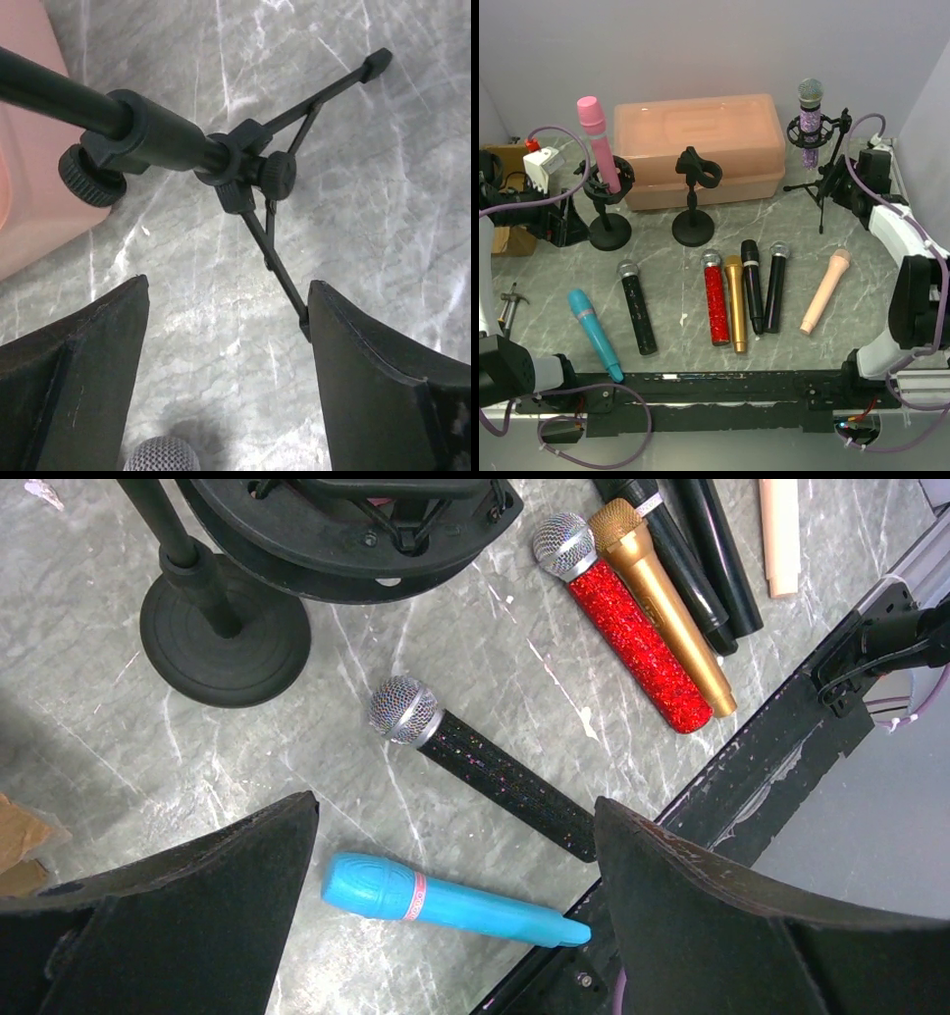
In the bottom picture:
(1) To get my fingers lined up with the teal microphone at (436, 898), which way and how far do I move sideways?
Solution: Left: 23 millimeters
